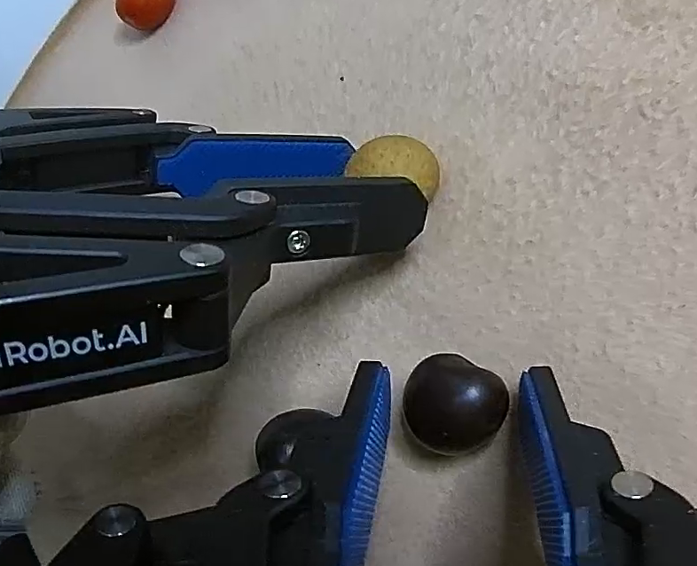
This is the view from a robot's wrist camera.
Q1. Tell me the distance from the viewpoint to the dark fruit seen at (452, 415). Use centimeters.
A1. About 11.7 centimeters.

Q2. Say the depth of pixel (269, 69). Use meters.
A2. Depth: 0.193 meters.

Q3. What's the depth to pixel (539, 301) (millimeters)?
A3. Maybe 128 millimeters.

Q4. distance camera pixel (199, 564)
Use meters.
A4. Approximately 0.066 meters.

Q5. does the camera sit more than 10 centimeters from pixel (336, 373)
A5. Yes

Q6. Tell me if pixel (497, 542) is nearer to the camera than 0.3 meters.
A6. Yes

